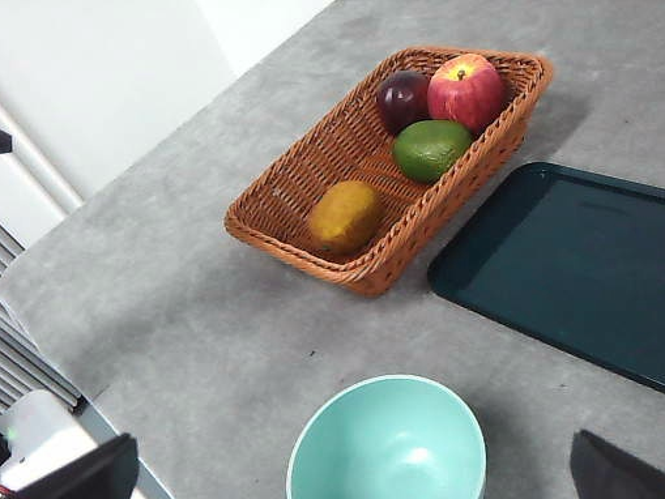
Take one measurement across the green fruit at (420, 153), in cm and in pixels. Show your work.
Physical size: about 6.2 cm
Edge pixels: (402, 172), (453, 121)
Size in the image = sqrt((453 - 402)^2 + (172 - 121)^2) = 72 px
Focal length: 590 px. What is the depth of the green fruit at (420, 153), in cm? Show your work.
Distance from the camera = focal length * physical size / size in the image = 590 * 6.2 / 72 = 50.8 cm
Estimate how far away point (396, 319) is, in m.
0.48
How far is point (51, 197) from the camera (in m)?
1.41
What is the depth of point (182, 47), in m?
1.44
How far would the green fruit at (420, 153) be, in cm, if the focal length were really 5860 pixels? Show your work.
Distance from the camera = focal length * physical size / size in the image = 5860 * 6.2 / 72 = 504.6 cm
